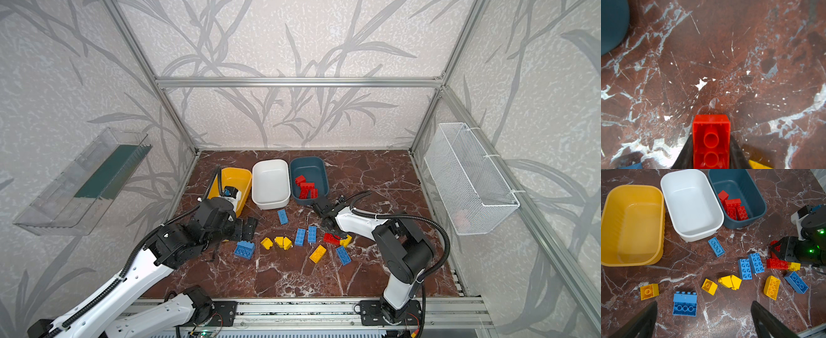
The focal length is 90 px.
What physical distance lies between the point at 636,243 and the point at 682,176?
0.279 meters

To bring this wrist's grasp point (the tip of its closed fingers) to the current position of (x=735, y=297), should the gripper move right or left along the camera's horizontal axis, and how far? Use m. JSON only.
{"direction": "right", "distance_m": 0.081}

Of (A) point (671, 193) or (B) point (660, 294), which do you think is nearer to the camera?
(B) point (660, 294)

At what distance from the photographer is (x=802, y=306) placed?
0.351 meters

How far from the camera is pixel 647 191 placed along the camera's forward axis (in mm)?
296

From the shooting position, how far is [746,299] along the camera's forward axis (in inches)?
12.56

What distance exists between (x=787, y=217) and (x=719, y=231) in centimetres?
32.1

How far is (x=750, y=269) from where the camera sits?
34.9 cm

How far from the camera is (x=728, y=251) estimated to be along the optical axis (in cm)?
35.2

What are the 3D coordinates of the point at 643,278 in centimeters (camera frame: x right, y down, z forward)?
(-21.7, 7.2, 27.2)

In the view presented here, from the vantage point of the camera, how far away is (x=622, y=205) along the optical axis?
29.4cm

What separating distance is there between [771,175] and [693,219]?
476 mm

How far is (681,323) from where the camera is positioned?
263 mm

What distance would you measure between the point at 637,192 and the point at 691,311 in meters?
0.396

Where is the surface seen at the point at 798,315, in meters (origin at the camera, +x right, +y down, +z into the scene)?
(0.274, 0.189, 0.339)

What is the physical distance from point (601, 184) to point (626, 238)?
0.258 metres

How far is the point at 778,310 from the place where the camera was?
33.1cm

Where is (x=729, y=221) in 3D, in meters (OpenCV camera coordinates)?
(0.052, -0.099, 0.323)

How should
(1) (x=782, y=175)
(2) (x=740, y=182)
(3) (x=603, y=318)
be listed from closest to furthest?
(3) (x=603, y=318) → (2) (x=740, y=182) → (1) (x=782, y=175)

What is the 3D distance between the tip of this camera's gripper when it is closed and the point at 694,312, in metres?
0.205

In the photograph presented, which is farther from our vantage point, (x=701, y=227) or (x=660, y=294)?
(x=701, y=227)

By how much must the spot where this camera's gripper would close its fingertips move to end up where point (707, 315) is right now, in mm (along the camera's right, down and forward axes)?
(-8, 122, 189)

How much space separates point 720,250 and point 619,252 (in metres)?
0.329

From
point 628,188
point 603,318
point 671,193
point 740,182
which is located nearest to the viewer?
point 603,318

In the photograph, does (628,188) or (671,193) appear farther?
(671,193)

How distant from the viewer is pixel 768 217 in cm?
43.1

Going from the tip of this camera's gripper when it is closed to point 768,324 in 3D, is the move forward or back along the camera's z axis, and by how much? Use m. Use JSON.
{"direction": "back", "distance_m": 0.020}
